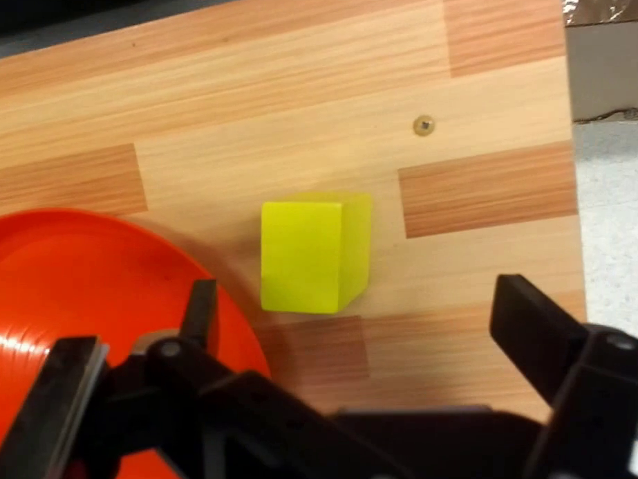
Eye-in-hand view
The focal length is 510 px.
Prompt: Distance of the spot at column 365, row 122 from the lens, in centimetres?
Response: That's 21.1 centimetres.

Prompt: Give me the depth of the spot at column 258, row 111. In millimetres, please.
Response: 212 millimetres.

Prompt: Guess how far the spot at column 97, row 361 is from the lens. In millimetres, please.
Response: I'd say 103 millimetres.

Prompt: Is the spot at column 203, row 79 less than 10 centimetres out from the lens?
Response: no

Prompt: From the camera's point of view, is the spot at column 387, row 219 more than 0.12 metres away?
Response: yes

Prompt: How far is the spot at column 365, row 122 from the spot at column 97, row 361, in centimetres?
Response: Looks like 14.6 centimetres.

